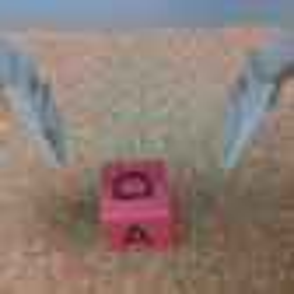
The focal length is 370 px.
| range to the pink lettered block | 7.0 inches. |
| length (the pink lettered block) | 1.9 inches. |
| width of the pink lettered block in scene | 1.3 inches. |
